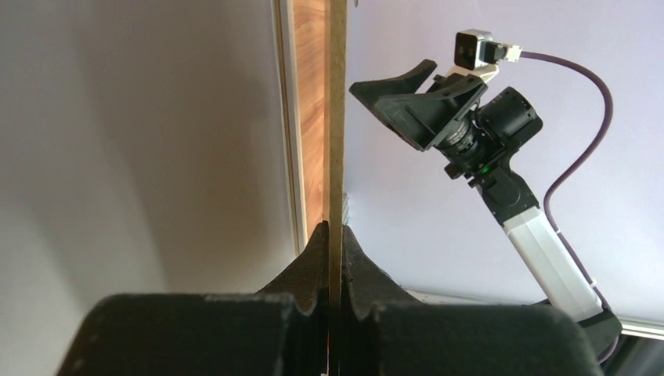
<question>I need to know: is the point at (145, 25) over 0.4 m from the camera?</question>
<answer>No</answer>
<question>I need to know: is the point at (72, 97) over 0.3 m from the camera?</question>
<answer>No</answer>
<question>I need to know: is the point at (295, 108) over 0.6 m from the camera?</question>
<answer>No</answer>
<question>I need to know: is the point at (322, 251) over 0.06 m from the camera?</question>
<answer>Yes</answer>
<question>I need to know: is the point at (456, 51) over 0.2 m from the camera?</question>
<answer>Yes</answer>
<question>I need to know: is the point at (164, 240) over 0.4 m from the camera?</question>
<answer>No</answer>
